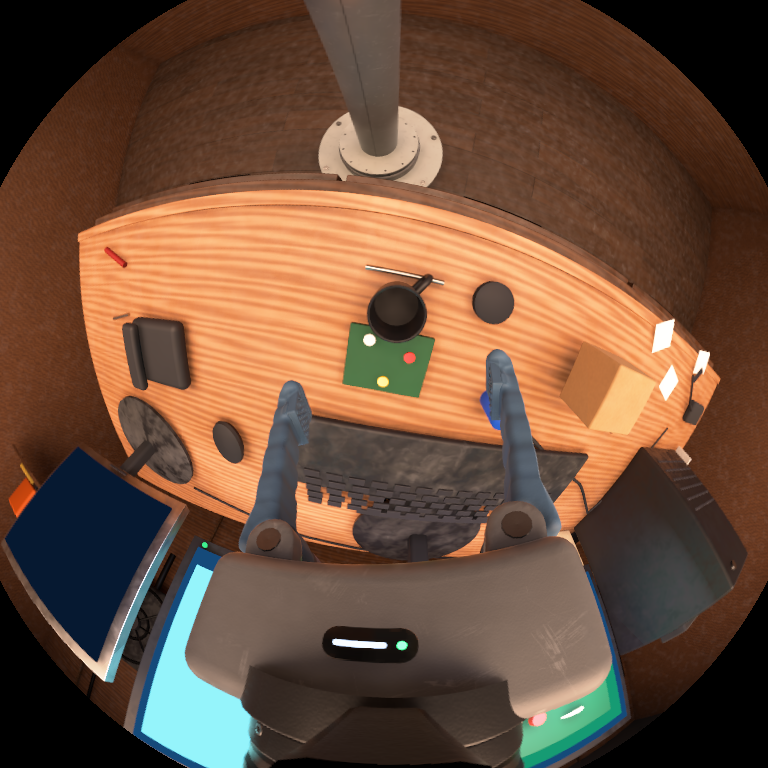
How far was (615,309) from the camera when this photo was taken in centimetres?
41.9

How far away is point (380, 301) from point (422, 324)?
0.110 meters

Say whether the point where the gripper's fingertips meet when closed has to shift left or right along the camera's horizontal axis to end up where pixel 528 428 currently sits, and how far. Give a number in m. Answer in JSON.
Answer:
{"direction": "right", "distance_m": 0.053}

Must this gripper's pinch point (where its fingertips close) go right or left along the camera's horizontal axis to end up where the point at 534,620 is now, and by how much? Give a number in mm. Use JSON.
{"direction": "right", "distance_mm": 22}

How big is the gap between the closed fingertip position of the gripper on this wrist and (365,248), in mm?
334

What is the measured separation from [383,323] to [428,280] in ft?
0.406

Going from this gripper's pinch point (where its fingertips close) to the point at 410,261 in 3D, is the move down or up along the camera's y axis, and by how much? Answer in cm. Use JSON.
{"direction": "up", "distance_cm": 21.4}

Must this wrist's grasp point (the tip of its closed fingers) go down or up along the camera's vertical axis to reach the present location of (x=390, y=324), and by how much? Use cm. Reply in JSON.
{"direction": "up", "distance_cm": 10.9}

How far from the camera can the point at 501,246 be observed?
1.289ft

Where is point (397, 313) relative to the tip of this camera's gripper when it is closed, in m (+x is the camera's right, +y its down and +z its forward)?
(0.017, -0.128, 0.281)

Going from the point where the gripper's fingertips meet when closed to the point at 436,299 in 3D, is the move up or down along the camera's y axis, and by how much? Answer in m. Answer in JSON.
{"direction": "up", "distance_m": 0.153}

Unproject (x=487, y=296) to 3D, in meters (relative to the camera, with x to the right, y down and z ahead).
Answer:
(0.184, -0.155, 0.419)

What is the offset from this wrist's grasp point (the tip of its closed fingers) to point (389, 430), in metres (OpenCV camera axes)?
(0.005, 0.101, 0.382)

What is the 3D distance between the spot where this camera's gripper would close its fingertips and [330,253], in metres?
0.348

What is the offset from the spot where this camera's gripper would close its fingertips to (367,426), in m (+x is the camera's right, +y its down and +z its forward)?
(-0.043, 0.092, 0.380)

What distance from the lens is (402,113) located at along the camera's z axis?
27.25 inches

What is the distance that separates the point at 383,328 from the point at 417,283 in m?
0.096

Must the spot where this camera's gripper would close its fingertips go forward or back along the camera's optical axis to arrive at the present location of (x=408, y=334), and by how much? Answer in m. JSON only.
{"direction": "forward", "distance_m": 0.232}

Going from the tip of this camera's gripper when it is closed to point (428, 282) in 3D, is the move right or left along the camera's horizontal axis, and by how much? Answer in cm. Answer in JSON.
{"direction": "right", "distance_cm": 5.9}

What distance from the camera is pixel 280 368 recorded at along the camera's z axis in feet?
1.721
